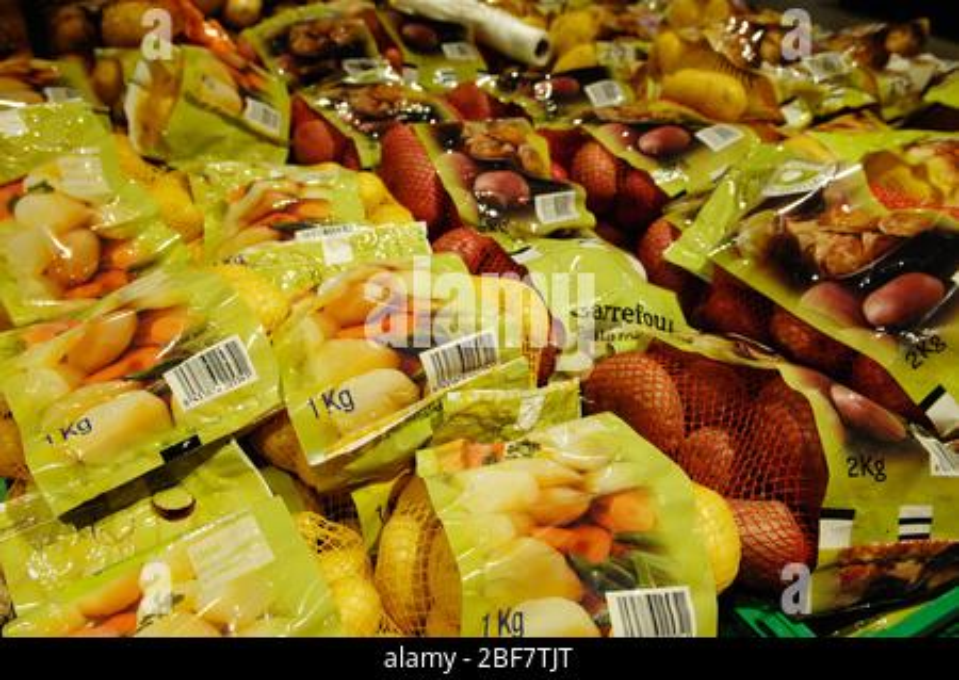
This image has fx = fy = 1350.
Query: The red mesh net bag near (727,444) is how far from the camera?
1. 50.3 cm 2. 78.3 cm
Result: 2
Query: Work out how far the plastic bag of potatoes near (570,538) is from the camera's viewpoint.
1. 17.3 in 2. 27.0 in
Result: 2
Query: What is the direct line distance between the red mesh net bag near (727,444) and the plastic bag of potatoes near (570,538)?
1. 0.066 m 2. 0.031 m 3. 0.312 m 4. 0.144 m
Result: 4
